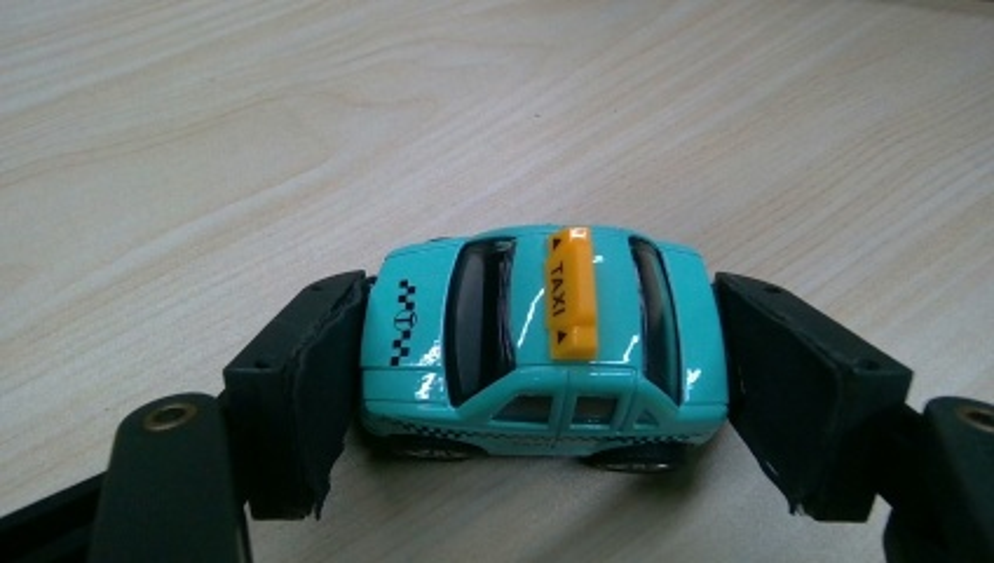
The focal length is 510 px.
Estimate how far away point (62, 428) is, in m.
0.102
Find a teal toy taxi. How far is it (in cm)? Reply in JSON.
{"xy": [542, 348], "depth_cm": 6.6}
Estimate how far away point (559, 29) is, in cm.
15.3
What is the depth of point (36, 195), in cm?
12.6
